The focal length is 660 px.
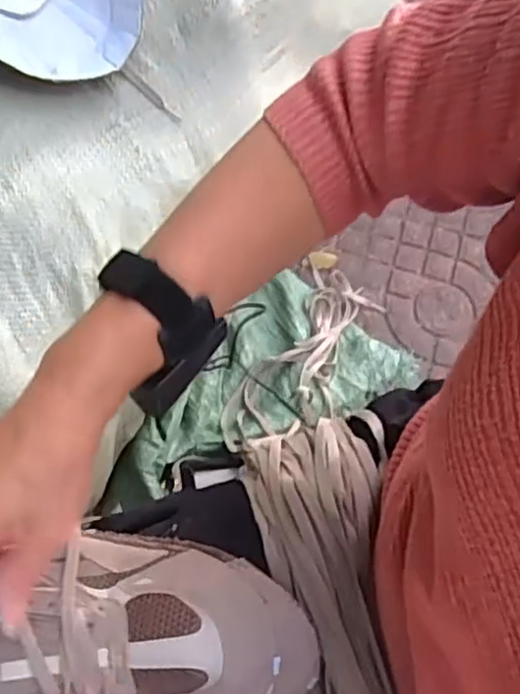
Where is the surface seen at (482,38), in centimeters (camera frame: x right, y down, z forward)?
(8.2, -11.8, 29.0)

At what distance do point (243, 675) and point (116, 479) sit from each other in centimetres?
36.2

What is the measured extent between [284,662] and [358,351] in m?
0.557

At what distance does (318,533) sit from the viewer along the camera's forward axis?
1.391 feet

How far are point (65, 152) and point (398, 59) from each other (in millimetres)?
334

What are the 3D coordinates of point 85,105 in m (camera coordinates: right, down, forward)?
(-0.157, -0.205, 0.580)

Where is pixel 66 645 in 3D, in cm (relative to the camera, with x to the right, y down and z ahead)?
(-11.5, 17.6, 36.1)

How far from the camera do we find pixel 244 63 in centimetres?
63.8

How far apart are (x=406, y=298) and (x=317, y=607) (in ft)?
2.047

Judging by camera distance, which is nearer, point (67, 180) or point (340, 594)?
point (340, 594)

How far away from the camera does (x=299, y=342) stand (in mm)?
876

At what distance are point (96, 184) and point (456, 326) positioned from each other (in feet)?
1.871

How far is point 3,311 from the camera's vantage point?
50.5cm

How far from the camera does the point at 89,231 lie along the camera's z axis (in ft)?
1.793

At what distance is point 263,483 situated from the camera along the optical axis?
0.461m

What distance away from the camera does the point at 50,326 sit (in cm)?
52.1

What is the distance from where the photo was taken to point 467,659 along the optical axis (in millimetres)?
276

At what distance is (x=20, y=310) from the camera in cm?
51.1

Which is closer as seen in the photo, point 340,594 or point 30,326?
point 340,594

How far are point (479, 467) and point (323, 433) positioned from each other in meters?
0.224
